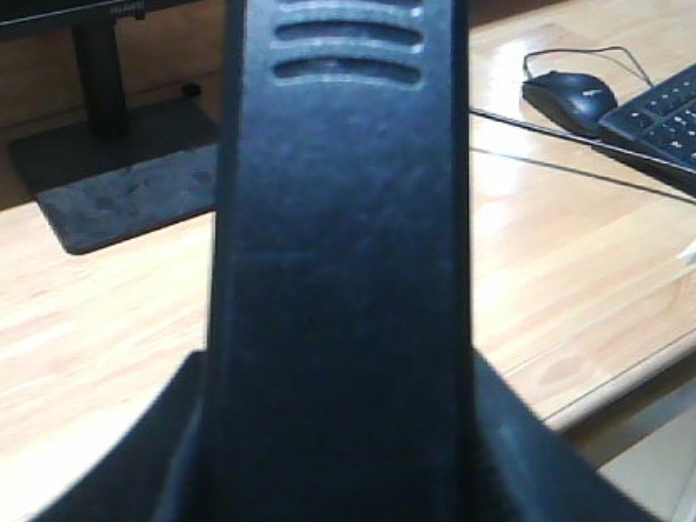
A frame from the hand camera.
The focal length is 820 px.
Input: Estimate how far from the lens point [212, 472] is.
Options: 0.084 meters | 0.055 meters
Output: 0.084 meters
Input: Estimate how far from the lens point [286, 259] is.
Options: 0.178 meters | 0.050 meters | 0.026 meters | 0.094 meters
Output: 0.094 meters
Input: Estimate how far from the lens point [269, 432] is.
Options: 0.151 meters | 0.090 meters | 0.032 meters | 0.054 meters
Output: 0.090 meters
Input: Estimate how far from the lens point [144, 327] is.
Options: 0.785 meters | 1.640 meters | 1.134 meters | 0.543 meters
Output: 0.543 meters
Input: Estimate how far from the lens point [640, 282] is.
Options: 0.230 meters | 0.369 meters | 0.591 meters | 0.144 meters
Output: 0.591 meters
